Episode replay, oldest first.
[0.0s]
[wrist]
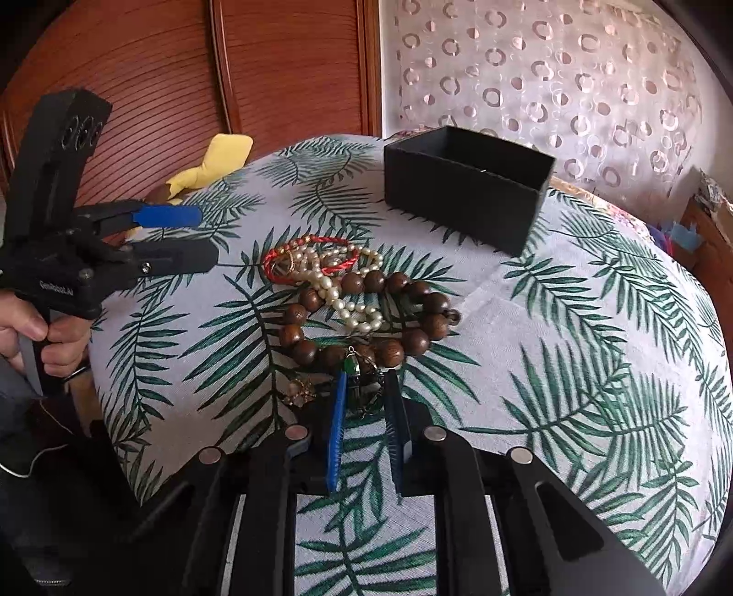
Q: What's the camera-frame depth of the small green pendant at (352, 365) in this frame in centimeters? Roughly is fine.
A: 12
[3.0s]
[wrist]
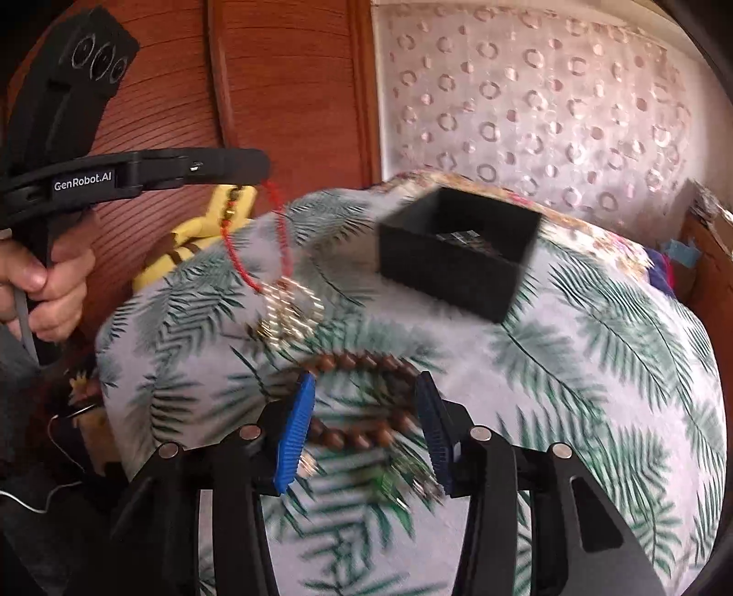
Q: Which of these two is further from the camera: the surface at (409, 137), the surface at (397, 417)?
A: surface at (409, 137)
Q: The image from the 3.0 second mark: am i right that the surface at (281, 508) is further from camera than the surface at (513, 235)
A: Nope
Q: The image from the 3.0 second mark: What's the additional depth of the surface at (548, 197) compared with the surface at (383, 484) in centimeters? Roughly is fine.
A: 145
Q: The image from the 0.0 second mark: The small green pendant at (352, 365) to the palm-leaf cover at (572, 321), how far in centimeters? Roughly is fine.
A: 14
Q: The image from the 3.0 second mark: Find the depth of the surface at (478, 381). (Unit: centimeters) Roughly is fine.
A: 17
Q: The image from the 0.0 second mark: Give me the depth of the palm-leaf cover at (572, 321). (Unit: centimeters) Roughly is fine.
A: 15
